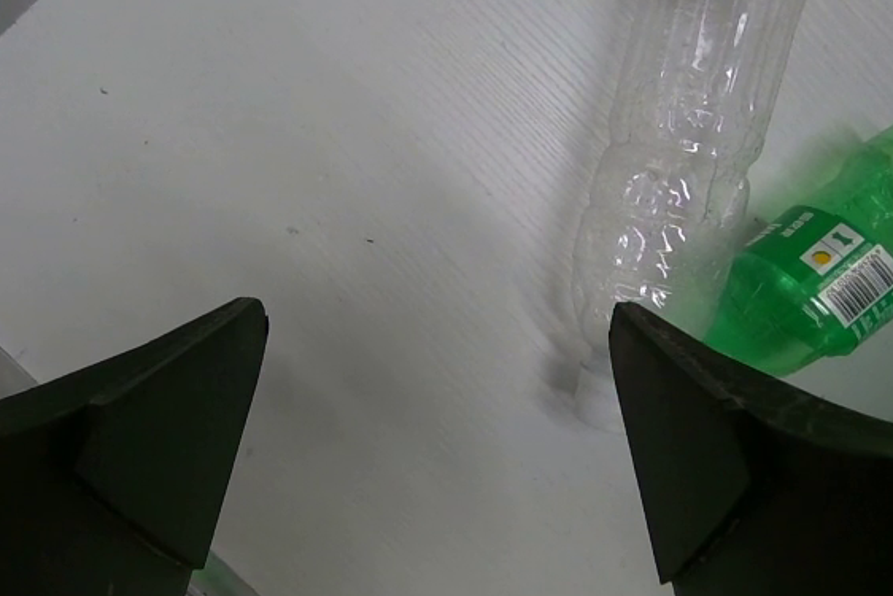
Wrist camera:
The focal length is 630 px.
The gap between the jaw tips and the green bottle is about 17.9cm.
